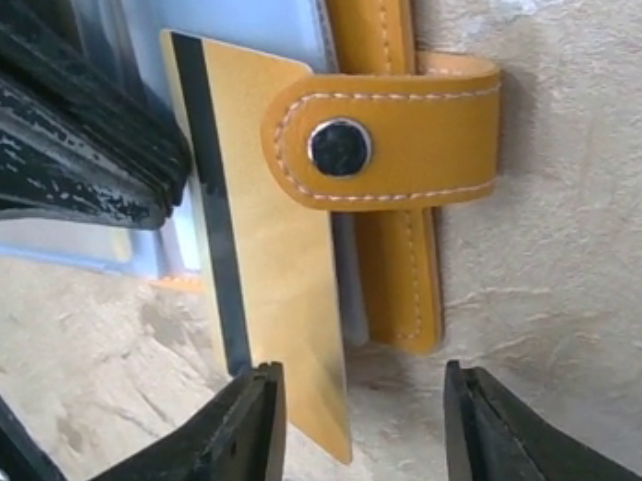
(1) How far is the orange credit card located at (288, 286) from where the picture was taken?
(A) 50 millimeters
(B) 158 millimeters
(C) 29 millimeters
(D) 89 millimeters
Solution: (B)
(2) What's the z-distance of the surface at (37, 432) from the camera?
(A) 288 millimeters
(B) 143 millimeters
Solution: (A)
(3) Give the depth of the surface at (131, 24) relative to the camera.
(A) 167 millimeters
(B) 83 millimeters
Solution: (A)
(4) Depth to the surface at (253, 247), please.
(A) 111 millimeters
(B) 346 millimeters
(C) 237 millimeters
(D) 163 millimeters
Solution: (D)
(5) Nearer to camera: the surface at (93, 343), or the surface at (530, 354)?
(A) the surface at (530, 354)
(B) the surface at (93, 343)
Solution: (A)
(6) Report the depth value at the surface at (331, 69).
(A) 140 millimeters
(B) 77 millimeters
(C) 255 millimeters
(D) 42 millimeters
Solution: (A)
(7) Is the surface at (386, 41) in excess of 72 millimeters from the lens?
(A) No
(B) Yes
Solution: (B)
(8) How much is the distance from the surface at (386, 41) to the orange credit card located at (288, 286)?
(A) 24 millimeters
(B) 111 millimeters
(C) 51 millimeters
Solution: (C)
